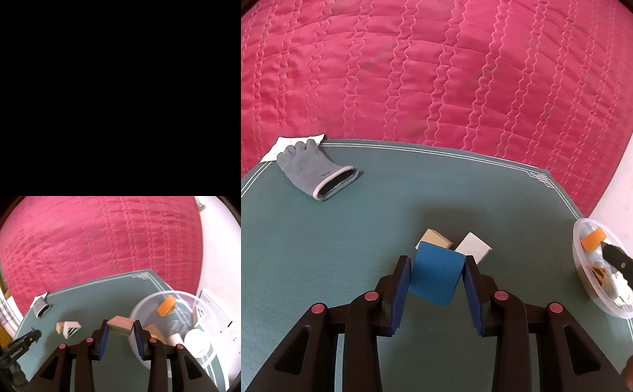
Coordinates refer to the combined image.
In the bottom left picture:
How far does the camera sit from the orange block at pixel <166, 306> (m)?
0.219 m

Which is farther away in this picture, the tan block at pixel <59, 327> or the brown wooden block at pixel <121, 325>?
the tan block

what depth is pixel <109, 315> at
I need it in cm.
25.7 cm

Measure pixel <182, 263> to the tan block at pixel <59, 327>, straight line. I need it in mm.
702 mm

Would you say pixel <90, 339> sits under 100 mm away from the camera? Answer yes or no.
yes

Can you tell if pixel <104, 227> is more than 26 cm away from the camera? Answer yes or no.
yes

